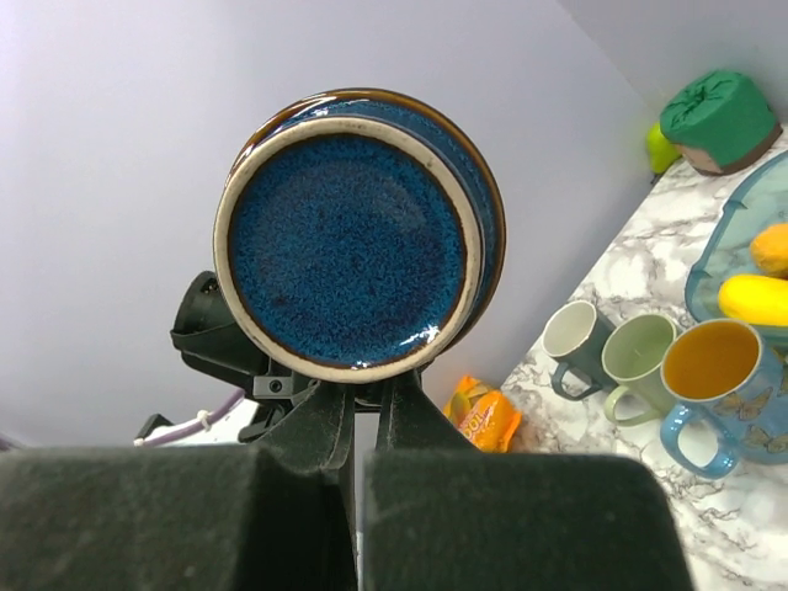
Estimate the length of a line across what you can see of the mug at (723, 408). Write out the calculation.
Actual size ≈ 14.2 cm
Endpoints: (723, 319), (723, 474)
Size in pixels = 474 - 319 = 155 px
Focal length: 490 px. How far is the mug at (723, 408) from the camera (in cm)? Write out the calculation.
Distance from the camera = focal length × actual size / size in pixels = 490 × 14.2 / 155 = 44.9 cm
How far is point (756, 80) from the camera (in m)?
0.65
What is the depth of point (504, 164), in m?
0.79
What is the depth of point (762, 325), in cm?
42.7
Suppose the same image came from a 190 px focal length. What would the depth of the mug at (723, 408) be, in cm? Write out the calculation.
Distance from the camera = focal length × actual size / size in pixels = 190 × 14.2 / 155 = 17.4 cm
